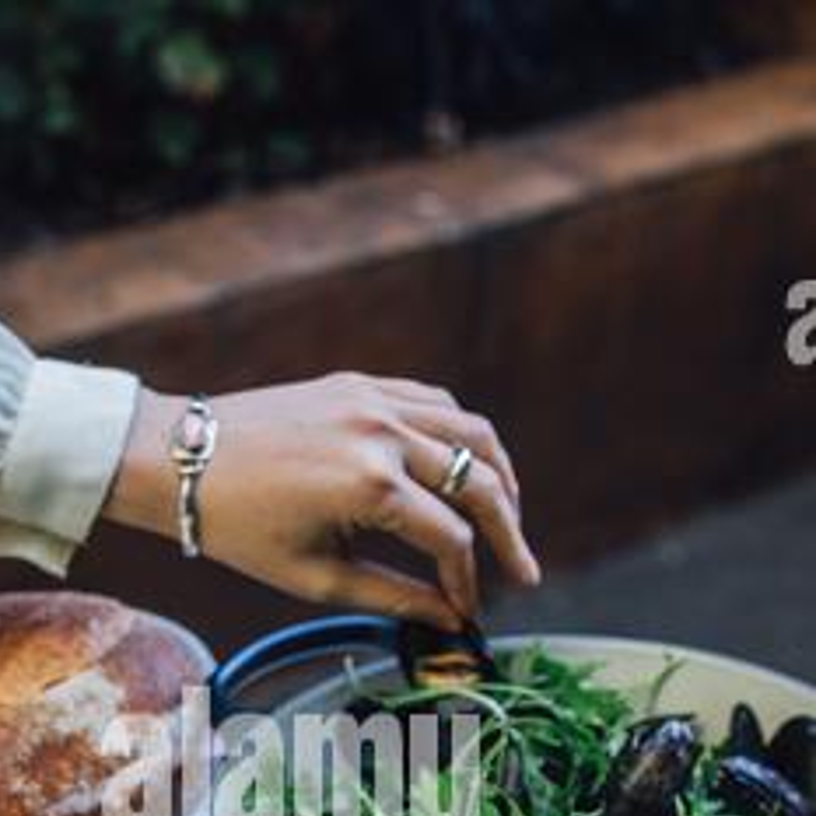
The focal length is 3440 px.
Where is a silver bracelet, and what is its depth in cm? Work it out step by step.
Position in the image: (194, 467)
Edge pixels: (187, 555), (197, 397)
Span in pixels = sqrt((197 - 187)**2 + (555 - 397)**2) = 158 px
Actual span ~ 5.8 cm
Depth = focal length * actual span / span in pixels = 3440 * 5.8 / 158 = 126.3 cm
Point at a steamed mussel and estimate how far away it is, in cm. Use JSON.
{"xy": [646, 796], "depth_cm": 114.4}
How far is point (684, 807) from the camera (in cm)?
114.9
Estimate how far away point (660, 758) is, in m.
1.146
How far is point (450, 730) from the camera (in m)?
1.214
